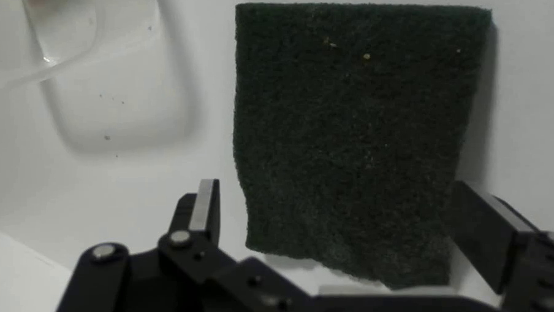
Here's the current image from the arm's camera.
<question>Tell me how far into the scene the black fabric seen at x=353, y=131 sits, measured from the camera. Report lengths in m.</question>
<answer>0.212 meters</answer>
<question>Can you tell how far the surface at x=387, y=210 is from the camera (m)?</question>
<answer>0.213 meters</answer>
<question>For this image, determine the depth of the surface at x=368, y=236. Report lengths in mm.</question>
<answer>230 millimeters</answer>
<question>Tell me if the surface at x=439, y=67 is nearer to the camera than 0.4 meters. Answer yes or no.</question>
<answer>yes</answer>
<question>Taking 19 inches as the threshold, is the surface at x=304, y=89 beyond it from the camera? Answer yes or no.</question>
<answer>no</answer>
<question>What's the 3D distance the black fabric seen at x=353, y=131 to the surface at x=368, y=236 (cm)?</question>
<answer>5.7 centimeters</answer>
